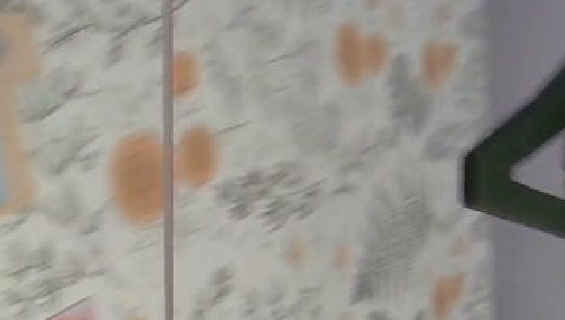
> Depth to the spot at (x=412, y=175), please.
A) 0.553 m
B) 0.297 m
A
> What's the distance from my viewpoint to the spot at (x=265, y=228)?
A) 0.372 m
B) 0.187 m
A
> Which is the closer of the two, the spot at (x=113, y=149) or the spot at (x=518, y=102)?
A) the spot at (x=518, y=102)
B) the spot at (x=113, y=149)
B
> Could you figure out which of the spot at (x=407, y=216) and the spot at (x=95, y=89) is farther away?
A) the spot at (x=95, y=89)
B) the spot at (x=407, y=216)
B
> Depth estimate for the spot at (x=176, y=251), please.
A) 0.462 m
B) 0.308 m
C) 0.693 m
B
